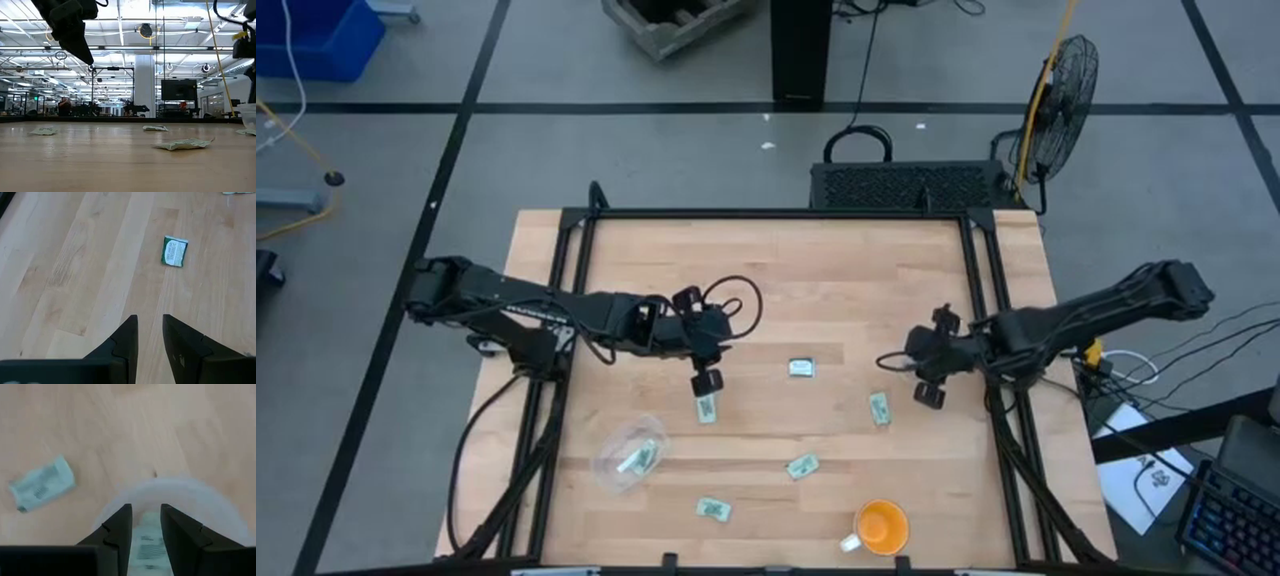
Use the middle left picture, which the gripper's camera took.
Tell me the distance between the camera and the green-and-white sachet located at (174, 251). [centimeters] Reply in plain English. The distance from the camera to the green-and-white sachet located at (174, 251) is 27.7 cm.
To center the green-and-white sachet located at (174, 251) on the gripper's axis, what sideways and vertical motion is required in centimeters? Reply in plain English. To aim the arm at the green-and-white sachet located at (174, 251), jog it 5.7 cm to the right and 2.0 cm up.
